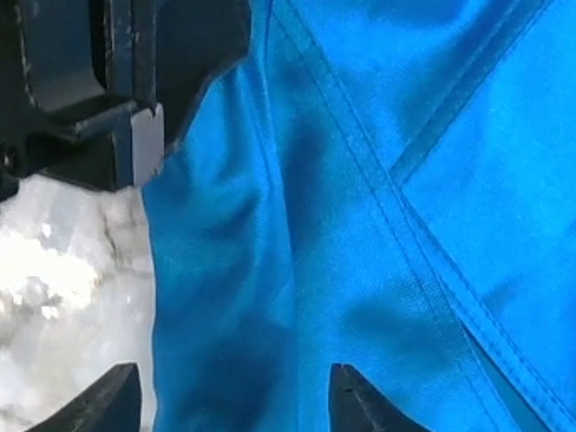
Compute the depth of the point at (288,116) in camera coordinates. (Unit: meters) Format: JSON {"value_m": 0.182}
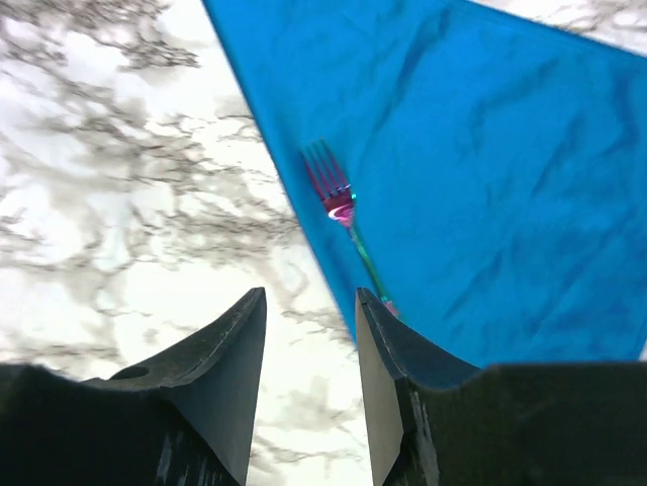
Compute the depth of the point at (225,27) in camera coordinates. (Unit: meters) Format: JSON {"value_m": 0.318}
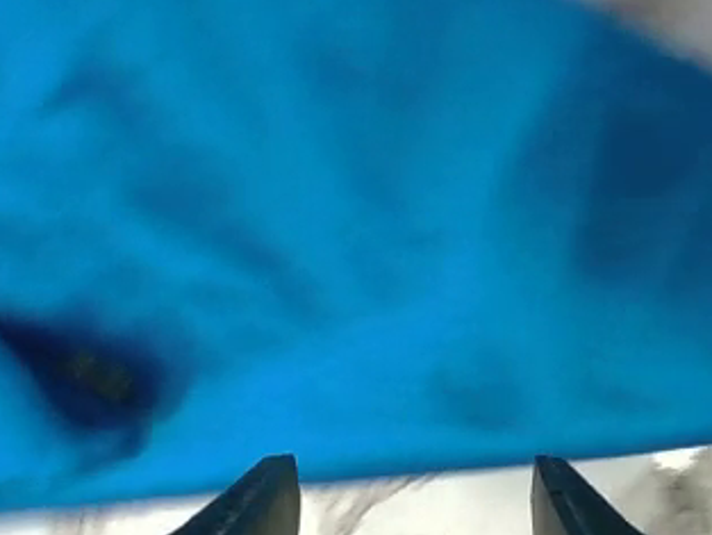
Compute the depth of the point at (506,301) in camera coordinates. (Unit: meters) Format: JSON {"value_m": 0.186}
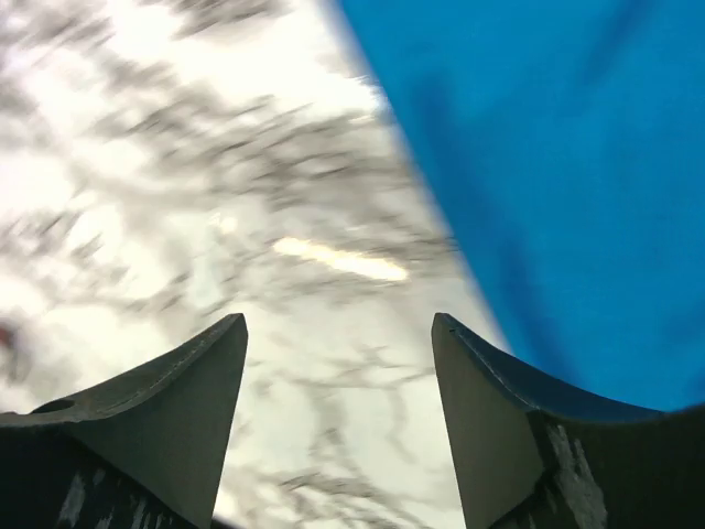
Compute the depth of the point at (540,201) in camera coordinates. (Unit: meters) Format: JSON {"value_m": 0.214}
